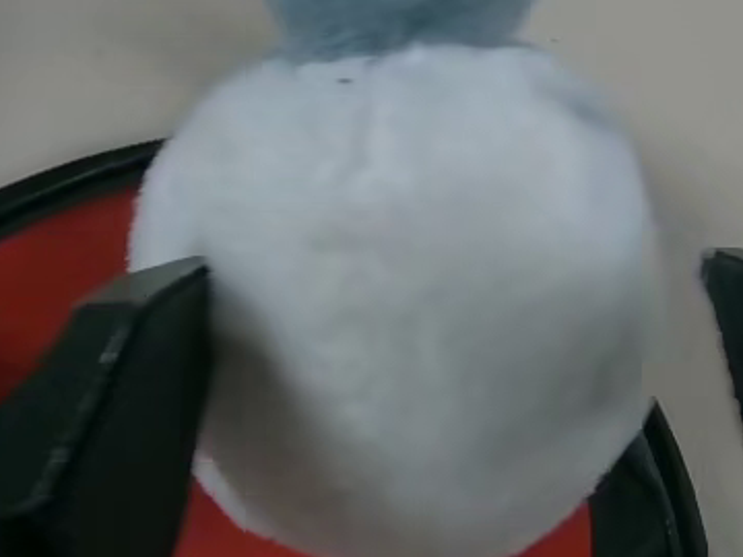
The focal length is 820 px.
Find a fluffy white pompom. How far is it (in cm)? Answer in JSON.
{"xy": [401, 302], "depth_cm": 8.6}
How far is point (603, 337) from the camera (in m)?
0.092
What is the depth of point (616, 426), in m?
0.097
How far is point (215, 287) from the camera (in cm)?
9.4
